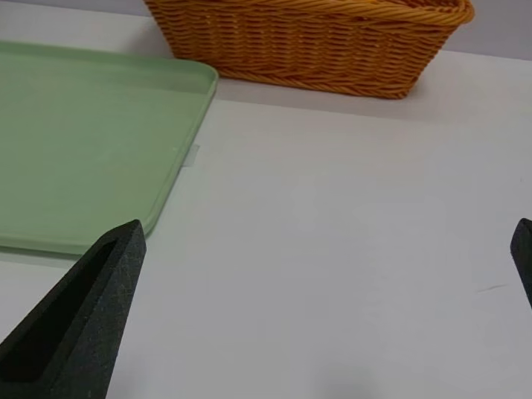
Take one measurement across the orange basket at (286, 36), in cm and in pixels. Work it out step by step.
True span: about 24.1 cm
Opposite edges: (167, 42), (444, 42)
Apparent span = 444 - 167 = 277 px
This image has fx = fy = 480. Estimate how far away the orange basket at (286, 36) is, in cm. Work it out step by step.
Distance from the camera = focal length * true span / apparent span = 480 * 24.1 / 277 = 41.8 cm
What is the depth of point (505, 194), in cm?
34.0
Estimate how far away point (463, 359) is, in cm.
23.0
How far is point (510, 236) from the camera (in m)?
0.304
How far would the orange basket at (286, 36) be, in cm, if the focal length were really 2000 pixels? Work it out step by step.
Distance from the camera = focal length * true span / apparent span = 2000 * 24.1 / 277 = 174.0 cm
